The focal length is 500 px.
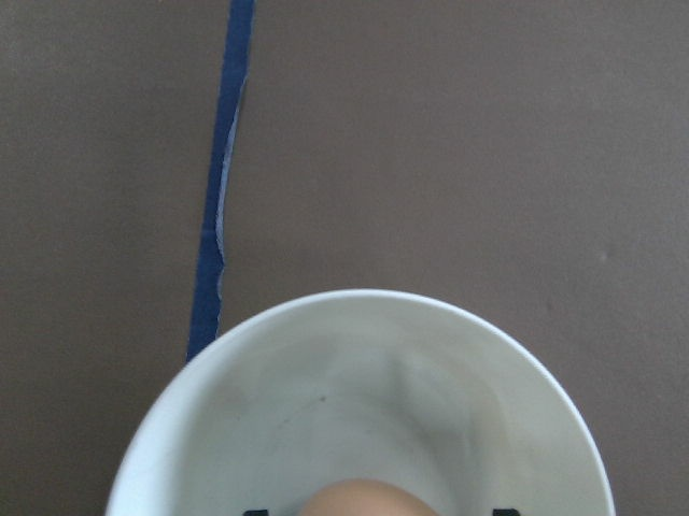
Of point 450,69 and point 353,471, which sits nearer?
point 353,471

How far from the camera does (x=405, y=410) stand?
16.9 cm

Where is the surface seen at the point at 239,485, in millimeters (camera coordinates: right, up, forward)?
(-34, -72, 161)

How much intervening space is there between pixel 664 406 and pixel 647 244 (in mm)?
58

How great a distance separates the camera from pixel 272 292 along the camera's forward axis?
0.179 meters

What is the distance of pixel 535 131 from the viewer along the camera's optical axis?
0.629ft

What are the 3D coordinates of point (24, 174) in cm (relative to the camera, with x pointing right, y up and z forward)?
(-11.9, 3.2, 18.5)

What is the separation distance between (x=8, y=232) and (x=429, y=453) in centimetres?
16.8

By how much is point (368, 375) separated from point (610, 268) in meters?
0.098

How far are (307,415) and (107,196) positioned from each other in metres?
0.107

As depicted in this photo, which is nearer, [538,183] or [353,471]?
[353,471]

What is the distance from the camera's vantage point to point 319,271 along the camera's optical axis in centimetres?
18.0

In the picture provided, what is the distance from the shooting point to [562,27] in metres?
0.200

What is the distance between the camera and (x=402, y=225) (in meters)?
0.184

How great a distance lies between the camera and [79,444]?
0.169 metres

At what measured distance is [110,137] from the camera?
18.8 centimetres

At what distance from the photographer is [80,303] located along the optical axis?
0.580 feet

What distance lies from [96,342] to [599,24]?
22.8cm

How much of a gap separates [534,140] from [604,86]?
37 mm

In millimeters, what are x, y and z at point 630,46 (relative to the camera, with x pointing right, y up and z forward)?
(114, 86, 199)

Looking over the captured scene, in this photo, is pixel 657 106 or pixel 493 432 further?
pixel 657 106
